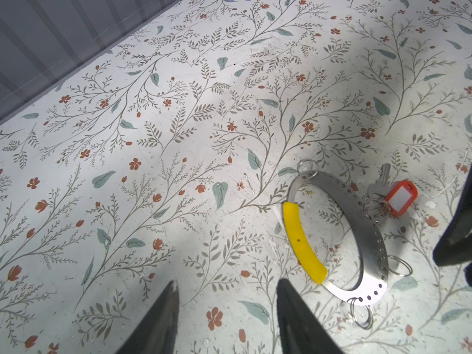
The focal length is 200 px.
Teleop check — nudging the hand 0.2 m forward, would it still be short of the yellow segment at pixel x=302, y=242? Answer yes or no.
no
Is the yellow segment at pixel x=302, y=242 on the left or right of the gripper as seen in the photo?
Right, no doubt.
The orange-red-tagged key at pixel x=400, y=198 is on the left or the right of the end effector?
Right for the orange-red-tagged key at pixel x=400, y=198.
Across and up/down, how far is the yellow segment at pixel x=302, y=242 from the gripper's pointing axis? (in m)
It's 0.082 m right and 0.064 m down.
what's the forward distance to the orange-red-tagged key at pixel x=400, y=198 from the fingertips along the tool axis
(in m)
Around 0.121 m forward.
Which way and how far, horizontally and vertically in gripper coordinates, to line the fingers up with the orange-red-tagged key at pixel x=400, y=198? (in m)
Move 0.193 m right and 0.029 m down.
